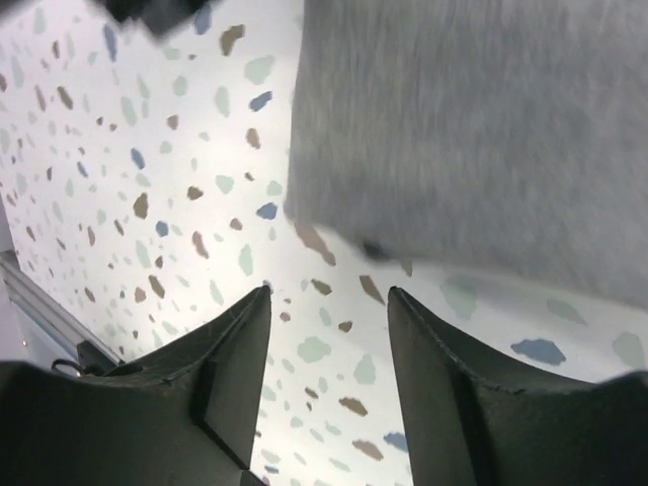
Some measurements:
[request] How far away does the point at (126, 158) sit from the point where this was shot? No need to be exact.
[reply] Estimated at 11 inches.
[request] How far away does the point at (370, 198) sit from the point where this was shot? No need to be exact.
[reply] Estimated at 7 inches.
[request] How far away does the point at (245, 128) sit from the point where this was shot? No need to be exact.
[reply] Estimated at 8 inches.
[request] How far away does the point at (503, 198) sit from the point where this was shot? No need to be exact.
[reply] Estimated at 6 inches.
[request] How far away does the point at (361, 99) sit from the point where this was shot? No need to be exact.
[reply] Estimated at 7 inches.
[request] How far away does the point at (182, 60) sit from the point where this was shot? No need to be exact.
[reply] Estimated at 9 inches.
